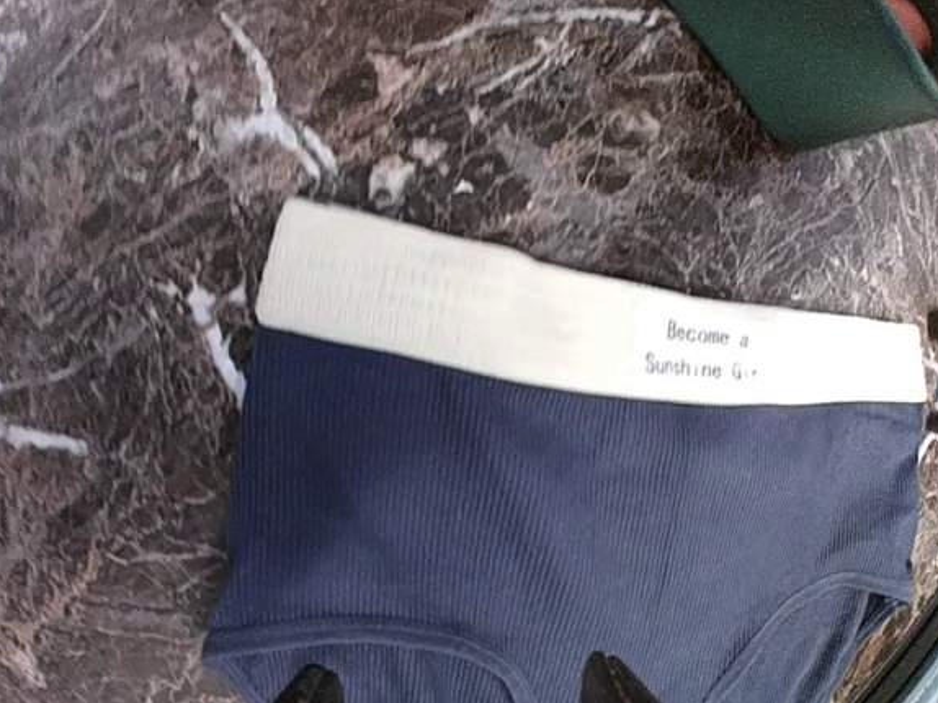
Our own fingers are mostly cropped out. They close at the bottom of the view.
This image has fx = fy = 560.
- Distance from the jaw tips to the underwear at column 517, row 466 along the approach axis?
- 7.7cm
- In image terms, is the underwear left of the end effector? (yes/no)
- no
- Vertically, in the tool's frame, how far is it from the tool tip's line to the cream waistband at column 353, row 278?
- up 5.5cm
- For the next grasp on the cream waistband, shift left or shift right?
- left
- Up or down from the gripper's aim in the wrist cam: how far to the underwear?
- up 0.1cm
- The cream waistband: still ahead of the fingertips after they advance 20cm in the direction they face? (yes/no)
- no
